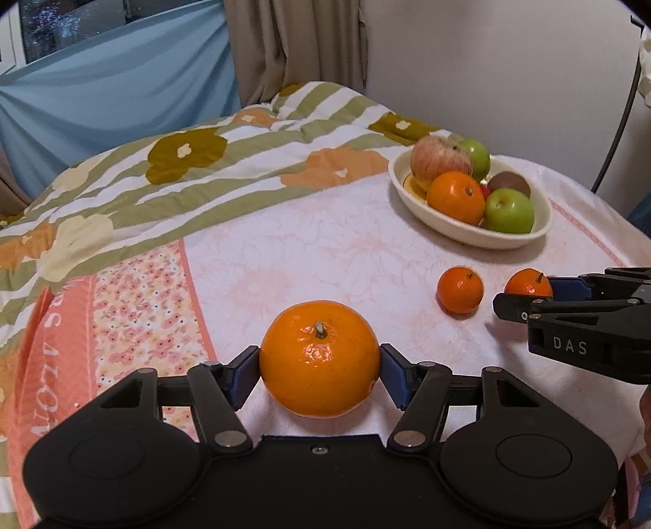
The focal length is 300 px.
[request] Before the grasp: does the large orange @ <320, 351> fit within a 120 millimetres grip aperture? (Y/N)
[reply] Y
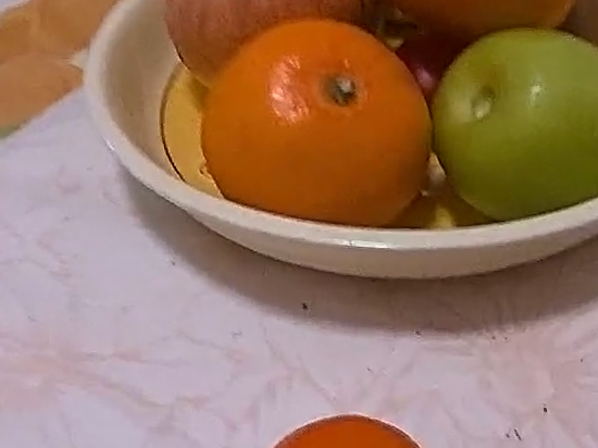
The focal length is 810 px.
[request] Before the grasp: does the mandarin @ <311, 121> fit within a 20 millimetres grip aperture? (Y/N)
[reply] N
